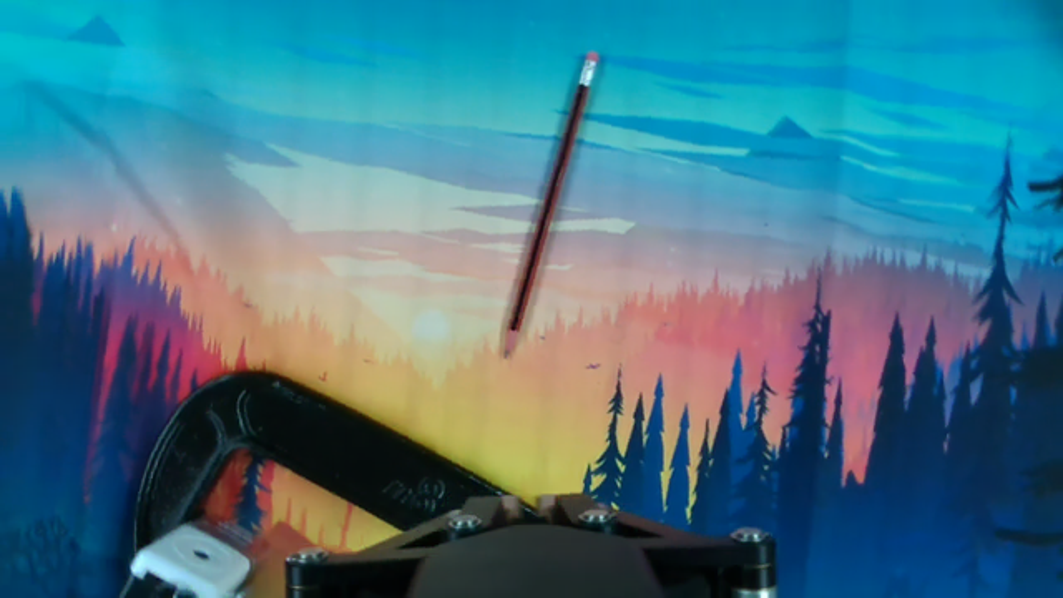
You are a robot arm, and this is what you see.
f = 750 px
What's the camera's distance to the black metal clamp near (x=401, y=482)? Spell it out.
Seventeen inches.
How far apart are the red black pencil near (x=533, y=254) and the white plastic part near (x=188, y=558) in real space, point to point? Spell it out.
Ten inches.
